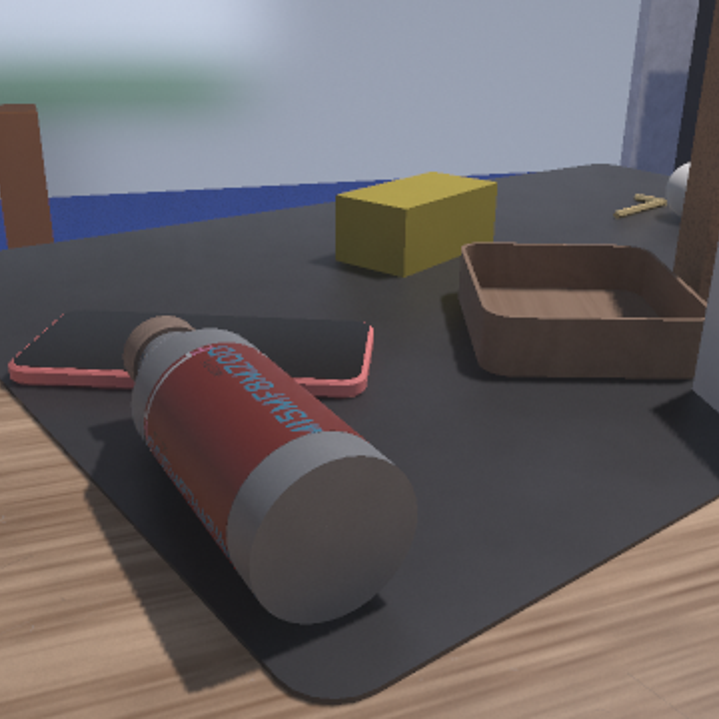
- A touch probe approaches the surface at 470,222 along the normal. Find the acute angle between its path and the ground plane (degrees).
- 0 deg
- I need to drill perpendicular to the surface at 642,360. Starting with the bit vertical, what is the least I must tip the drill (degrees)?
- 90 deg
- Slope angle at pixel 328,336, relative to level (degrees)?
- 0 deg
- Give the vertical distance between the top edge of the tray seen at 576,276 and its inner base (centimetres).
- 2.6 cm
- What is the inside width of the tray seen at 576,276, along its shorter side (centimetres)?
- 10.1 cm
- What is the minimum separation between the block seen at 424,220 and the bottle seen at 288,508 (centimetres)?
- 19.2 cm
